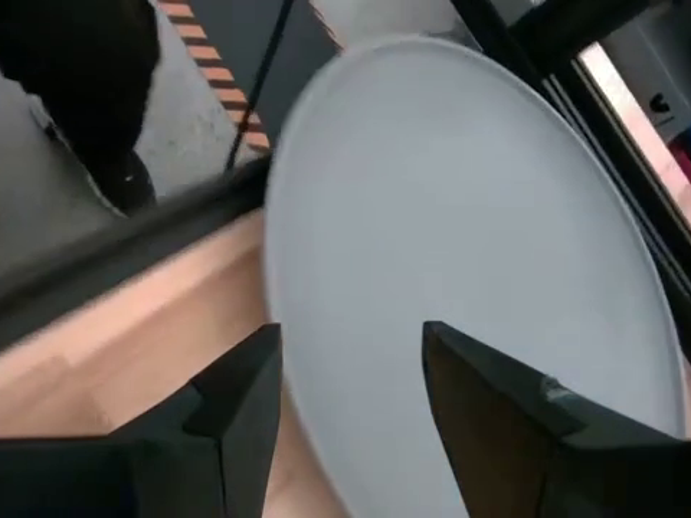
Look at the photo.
Between the surface at (x=343, y=455) and the surface at (x=29, y=310), the one lying at greater depth is the surface at (x=343, y=455).
The distance from the camera to the surface at (x=127, y=341) is 0.130 meters.
The z-distance from the camera to the surface at (x=576, y=359) is 0.252 meters.
Of the surface at (x=422, y=95) and the surface at (x=552, y=87), the one farther from the camera is the surface at (x=552, y=87).
